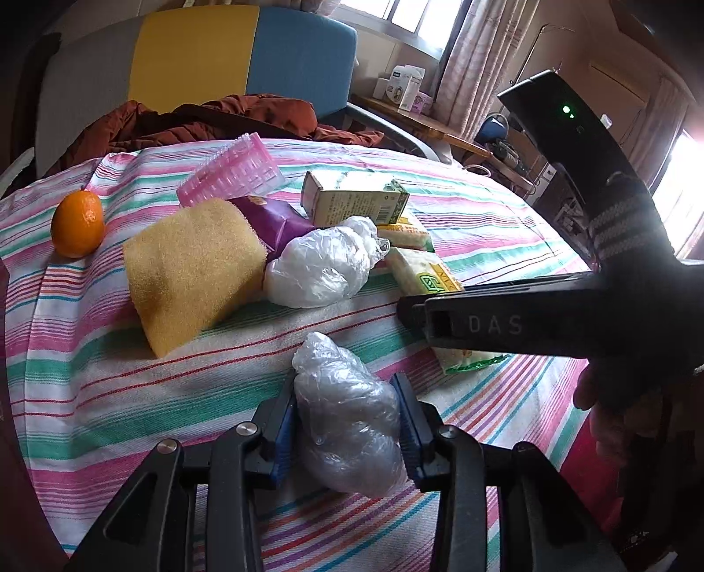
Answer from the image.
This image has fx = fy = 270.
(1) How far is the green-and-cream box from where the picture was taken? Not visible? Then just say 'n/a'.
Solution: 16.7 centimeters
(2) Where in the image can you see the yellow sponge? Not visible? Then just say 'n/a'.
Solution: [193, 273]
(3) If I'm looking through this camera, how far away is the surface at [128, 421]?
Solution: 8.0 centimeters
(4) When you look at this picture and think about how far things are from the camera, which would you say is nearer, the surface at [449, 463] or the surface at [364, 177]?
Solution: The surface at [449, 463]
(5) How far from the purple packet located at [276, 224] is the surface at [229, 226]? Not visible? Then just say 'n/a'.
Solution: 2.7 centimeters
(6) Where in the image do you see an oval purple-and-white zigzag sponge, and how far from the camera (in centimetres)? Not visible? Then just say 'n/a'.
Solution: n/a
